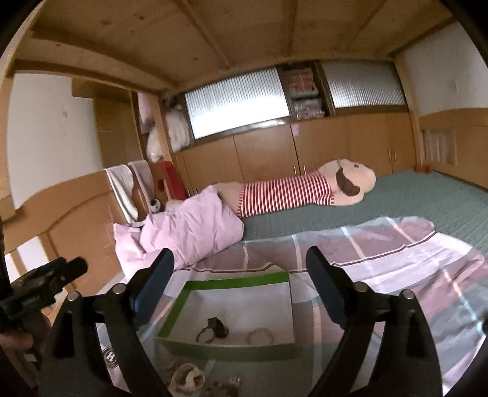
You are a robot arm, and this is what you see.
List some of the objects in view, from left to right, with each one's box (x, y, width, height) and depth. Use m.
white towel: [104, 165, 34, 58], 0.751 m
green and white box: [158, 272, 139, 89], 0.394 m
wooden cabinet: [182, 137, 61, 56], 1.274 m
plush dog toy: [214, 159, 162, 58], 0.879 m
wooden cabinet: [234, 125, 66, 57], 1.192 m
wooden cabinet: [292, 117, 58, 57], 1.119 m
wooden cabinet: [347, 114, 45, 63], 1.052 m

